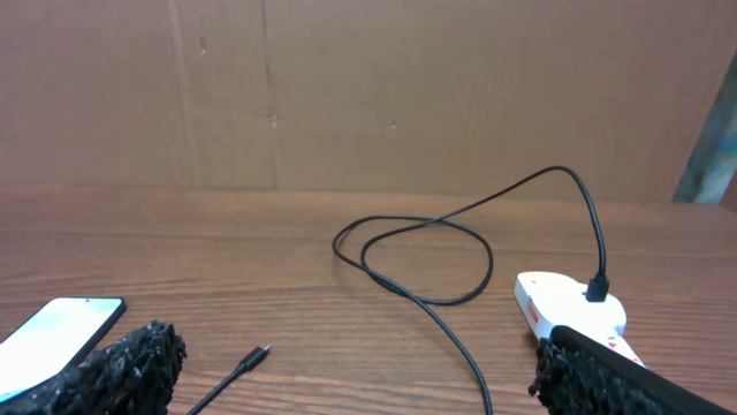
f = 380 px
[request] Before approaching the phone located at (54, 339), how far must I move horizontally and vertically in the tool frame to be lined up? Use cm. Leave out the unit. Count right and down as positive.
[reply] -27.2, 16.9
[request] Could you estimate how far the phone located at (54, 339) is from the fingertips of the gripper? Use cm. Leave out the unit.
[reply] 36.3
